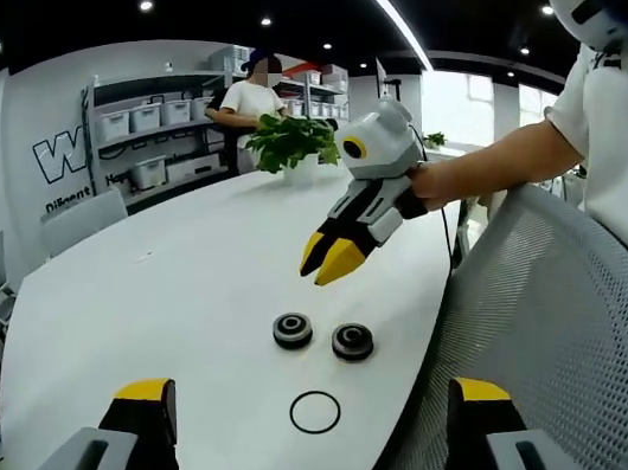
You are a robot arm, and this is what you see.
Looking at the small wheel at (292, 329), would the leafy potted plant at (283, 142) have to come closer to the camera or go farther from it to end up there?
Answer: Closer
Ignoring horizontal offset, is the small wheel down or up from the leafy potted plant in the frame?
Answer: Down
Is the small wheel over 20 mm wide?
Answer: Yes
